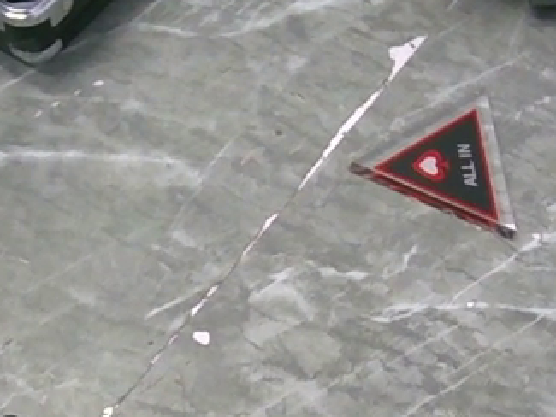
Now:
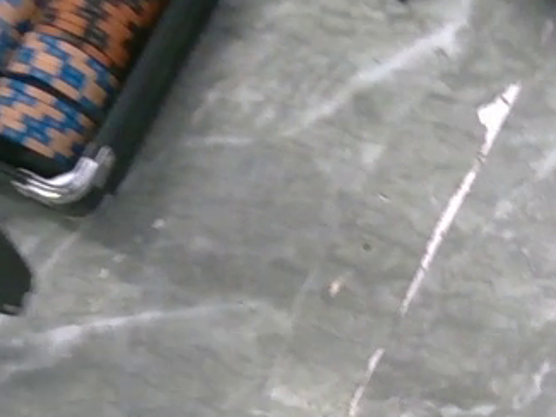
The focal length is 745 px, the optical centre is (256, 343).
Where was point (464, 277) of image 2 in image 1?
[357, 169]
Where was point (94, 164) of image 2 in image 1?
[55, 0]
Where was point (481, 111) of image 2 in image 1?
[392, 49]
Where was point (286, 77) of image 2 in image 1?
out of view
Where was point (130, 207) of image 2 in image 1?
[76, 66]
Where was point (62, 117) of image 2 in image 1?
out of view
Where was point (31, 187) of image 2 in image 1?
out of view
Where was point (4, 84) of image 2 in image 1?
out of view
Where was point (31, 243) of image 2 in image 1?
out of view
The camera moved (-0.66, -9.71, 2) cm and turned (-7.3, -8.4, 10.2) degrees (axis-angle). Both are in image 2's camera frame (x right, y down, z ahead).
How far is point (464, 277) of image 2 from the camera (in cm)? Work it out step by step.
Same point in image 1: (357, 169)
Lens distortion: small
Without the rotation = (357, 169) rotated by (7.3, 8.4, -10.2) degrees = (433, 32)
Disparity in y = 32 - 277 = -245 px
Pixels from centre = 32 - 343 = -311 px
Depth = (focal length * move down - pixels from centre * move ahead) / disparity = (745 * (-9.71) - (-311) * 2) / (-245) = (-7233.95 - (-622)) / (-245) = -6611.95 / (-245) = 27.0 cm
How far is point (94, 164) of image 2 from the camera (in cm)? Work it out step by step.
Same point in image 1: (55, 0)
Lens distortion: small
Without the rotation = (55, 0) rotated by (7.3, 8.4, -10.2) degrees = (92, -74)
Disparity in y = -74 - 164 = -238 px
Pixels from centre = -74 - 343 = -417 px
Depth = (focal length * move down - pixels from centre * move ahead) / disparity = (745 * (-9.71) - (-417) * 2) / (-238) = (-7233.95 - (-834)) / (-238) = -6399.95 / (-238) = 26.9 cm
